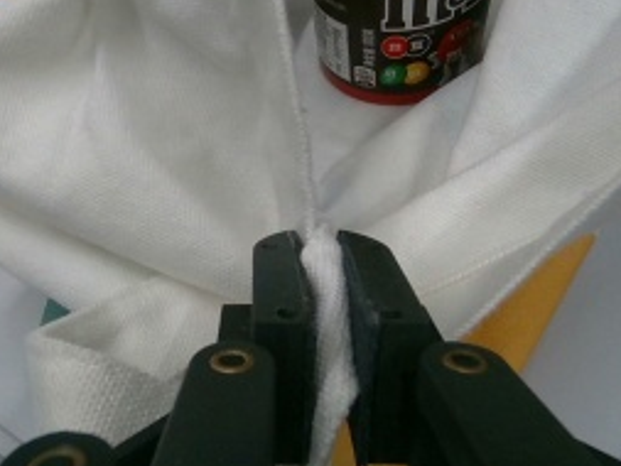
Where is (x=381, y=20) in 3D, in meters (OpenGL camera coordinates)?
(0.023, 0.069, -0.177)

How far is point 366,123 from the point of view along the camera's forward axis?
20.5 cm

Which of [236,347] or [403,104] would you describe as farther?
[403,104]

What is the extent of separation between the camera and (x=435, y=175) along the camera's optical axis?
0.161 m

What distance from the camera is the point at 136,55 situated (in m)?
0.112

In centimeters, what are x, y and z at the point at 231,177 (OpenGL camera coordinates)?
(-1.8, 1.2, -11.7)

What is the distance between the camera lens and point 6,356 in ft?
0.563

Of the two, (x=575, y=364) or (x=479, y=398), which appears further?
(x=575, y=364)

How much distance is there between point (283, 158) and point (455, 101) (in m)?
0.082

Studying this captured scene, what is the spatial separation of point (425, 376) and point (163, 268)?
67mm

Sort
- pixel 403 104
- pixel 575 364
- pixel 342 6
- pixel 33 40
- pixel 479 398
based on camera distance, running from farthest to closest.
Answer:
1. pixel 403 104
2. pixel 342 6
3. pixel 575 364
4. pixel 33 40
5. pixel 479 398

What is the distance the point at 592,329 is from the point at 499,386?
112 millimetres

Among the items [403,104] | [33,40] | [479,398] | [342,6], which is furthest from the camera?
[403,104]

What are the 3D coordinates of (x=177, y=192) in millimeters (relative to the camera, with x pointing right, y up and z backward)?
(-28, 9, -111)

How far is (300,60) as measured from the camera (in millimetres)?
224

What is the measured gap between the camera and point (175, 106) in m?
0.114

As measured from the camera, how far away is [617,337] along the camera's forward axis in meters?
0.159

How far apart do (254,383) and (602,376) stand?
0.128 metres

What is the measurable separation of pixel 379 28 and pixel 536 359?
0.375ft

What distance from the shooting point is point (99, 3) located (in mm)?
108

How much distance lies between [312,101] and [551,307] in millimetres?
116

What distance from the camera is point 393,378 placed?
2.99 inches
